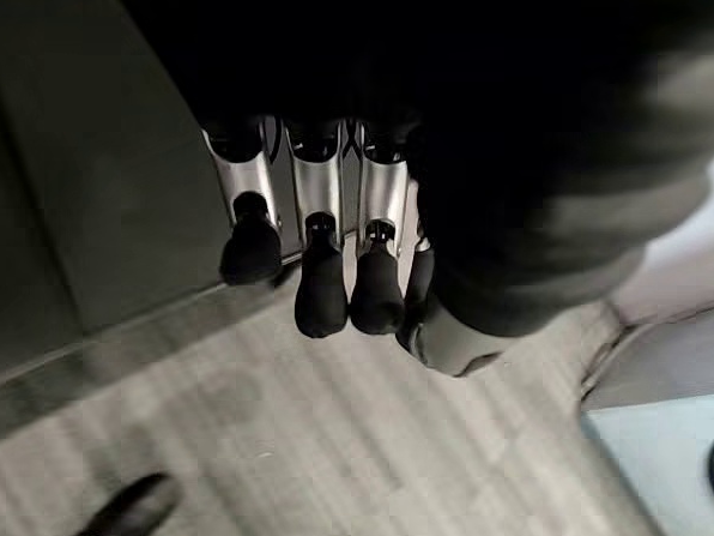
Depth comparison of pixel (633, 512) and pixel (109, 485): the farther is pixel (633, 512).
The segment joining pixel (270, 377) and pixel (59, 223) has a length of 50.8 centimetres.
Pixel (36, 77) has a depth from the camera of 14.7 centimetres.
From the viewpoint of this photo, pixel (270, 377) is 67.6 centimetres away.
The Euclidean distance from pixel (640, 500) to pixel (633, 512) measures 4.7 centimetres.
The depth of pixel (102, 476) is 51.0 centimetres.
